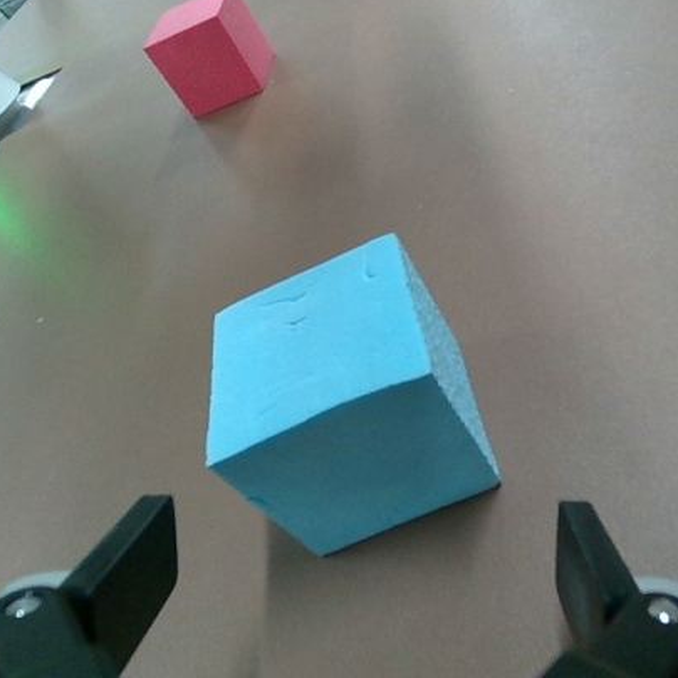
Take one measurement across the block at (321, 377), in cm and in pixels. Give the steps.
True size: about 8.0 cm
Edges: (283, 282), (383, 531)
Size in the image = sqrt((383 - 283)^2 + (531 - 282)^2) = 268 px
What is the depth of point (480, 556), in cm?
18.2
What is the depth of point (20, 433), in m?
0.30
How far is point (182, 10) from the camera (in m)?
0.45
